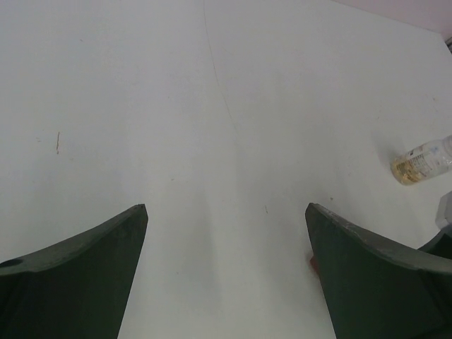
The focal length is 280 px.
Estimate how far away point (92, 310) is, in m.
0.09
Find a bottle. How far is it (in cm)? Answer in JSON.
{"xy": [429, 160], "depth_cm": 39.5}
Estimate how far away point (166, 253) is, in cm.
27.6
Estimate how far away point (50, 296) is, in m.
0.07
